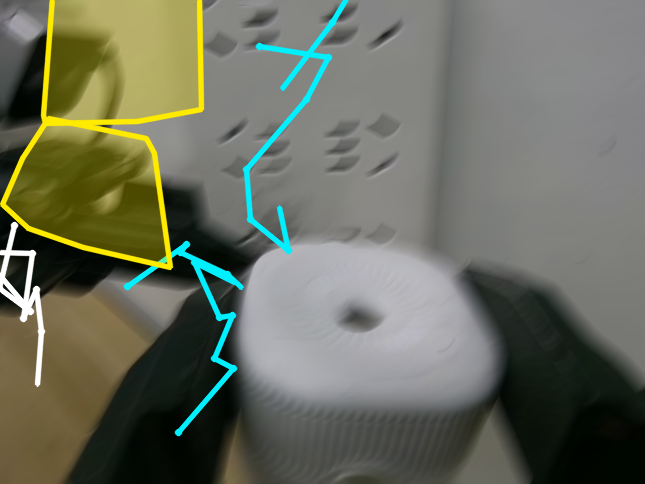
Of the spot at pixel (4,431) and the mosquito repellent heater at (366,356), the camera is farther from the spot at pixel (4,431).
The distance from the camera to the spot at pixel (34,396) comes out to 36.3 cm.
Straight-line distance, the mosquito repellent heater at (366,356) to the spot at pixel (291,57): 9.0 cm.
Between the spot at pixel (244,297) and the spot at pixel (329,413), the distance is 3.4 cm.
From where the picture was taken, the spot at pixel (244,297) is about 8.9 cm away.
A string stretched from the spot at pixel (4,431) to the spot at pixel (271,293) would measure 39.2 cm.
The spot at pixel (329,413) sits 6.5 cm from the camera.
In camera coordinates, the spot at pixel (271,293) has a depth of 8.9 cm.
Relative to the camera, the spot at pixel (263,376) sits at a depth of 6.9 cm.
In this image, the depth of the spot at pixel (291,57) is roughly 11.7 cm.
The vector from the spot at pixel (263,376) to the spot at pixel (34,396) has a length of 41.1 cm.
